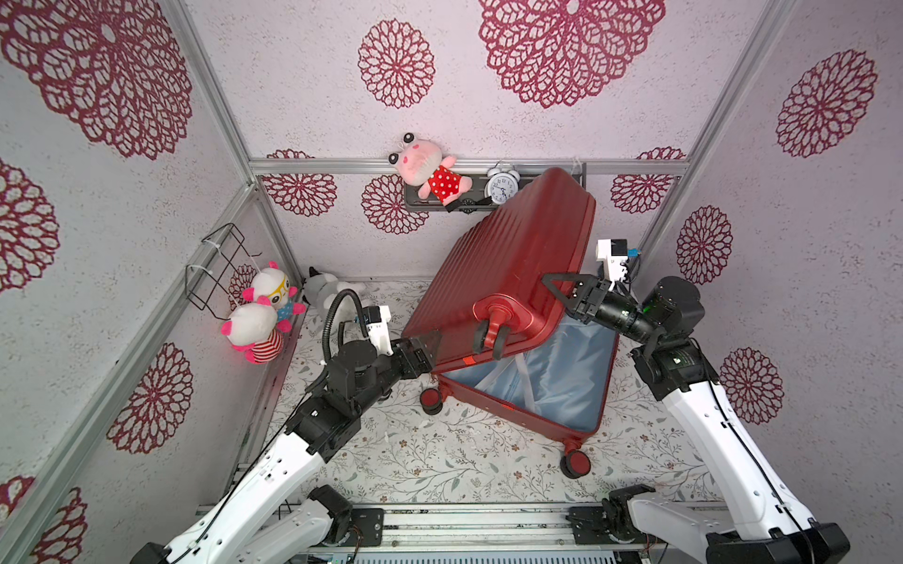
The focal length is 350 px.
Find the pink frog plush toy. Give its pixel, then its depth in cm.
(425, 167), 84.9 cm
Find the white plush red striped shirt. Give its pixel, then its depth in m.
(249, 327), 0.867 m
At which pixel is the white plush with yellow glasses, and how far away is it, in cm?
(270, 286), 95.2 cm
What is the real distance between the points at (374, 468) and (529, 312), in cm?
55.7
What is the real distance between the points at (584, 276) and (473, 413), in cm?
51.1
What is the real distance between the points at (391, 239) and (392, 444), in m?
0.64
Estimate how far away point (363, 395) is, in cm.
55.4
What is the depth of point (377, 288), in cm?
121.8
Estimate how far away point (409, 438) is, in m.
0.88
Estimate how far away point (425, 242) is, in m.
1.16
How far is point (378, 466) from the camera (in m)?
0.84
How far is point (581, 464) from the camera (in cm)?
79.9
